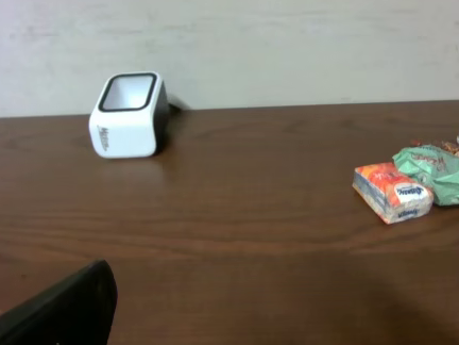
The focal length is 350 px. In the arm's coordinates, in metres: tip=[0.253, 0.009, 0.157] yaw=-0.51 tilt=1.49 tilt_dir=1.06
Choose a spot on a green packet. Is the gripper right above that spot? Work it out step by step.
Green packet: at (445, 171)
Spot straight below the gripper: below the picture
Error right in the picture ≈ 0.166 m
Error up in the picture ≈ 0.235 m
Picture right, in the arm's axes = (cos(yaw), sin(yaw)) = (cos(-0.51), sin(-0.51)) = (0.873, -0.488)
Picture up, in the arm's axes = (-sin(yaw), cos(yaw)) = (0.488, 0.873)
Move = error right · picture right + error up · picture up = 0.166 · (0.873, -0.488) + 0.235 · (0.488, 0.873) = (0.260, 0.124) m
Target = tip + move = (0.253, 0.009) + (0.260, 0.124) = (0.513, 0.133) m
Distance to move = √(0.260² + 0.124²) = 0.288 m
Lined up (within 0.02 m)? 0.288 ≥ 0.02, so no
